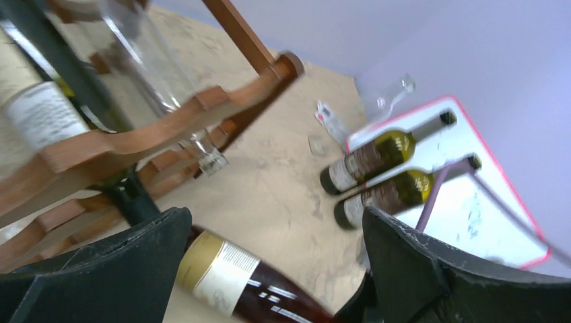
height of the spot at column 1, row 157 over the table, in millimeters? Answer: It's 0mm up.
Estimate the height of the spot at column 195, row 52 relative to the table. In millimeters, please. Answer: It's 0mm up.
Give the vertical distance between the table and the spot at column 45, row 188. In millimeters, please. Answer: It's 252mm up.
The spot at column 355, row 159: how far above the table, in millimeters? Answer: Its height is 111mm.
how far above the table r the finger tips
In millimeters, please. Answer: The drop is 302mm.
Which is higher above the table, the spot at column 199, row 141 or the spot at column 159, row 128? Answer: The spot at column 159, row 128 is higher.
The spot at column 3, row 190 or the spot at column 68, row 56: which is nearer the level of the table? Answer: The spot at column 68, row 56 is lower.
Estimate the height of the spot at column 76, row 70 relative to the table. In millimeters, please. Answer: It's 189mm up.
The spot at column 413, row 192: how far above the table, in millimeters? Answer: It's 185mm up.
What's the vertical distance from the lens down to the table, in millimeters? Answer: It's 418mm up.
